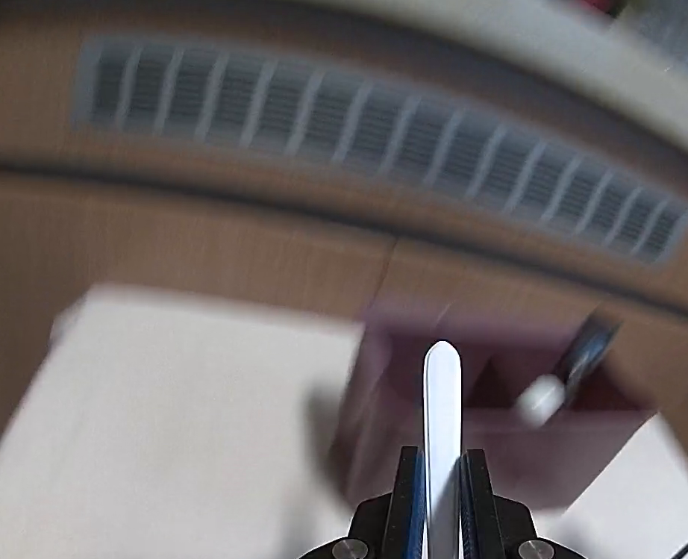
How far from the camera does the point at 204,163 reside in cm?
36.6

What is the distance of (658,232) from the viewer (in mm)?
388

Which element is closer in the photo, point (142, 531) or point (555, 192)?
point (142, 531)

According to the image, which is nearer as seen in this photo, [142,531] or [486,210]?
[142,531]

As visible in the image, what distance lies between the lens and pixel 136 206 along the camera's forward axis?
38.2cm

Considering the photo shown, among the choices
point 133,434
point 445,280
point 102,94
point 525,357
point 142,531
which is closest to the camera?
point 142,531

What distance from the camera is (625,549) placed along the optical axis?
24.9 centimetres

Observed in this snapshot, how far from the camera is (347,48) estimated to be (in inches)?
12.80

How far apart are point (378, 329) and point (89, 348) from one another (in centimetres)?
23.9

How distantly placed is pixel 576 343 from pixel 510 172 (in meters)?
0.16

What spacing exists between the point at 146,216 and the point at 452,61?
28.6 centimetres

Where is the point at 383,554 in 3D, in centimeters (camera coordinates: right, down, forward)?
(0.5, 4.7, 7.0)

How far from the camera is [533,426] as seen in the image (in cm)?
21.9

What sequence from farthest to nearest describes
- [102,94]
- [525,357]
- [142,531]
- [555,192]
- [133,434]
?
[555,192] → [102,94] → [525,357] → [133,434] → [142,531]

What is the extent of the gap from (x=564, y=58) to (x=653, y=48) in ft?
2.54

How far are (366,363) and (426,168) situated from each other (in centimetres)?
19.3

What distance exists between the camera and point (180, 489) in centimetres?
24.6

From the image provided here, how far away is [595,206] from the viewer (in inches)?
14.94

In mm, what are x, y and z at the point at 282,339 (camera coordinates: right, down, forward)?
(-54, 51, 392)

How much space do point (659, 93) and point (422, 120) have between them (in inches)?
8.15

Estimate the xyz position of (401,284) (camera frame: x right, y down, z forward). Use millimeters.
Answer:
(53, 5, 423)

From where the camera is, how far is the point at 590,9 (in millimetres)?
743

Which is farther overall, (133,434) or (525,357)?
(525,357)
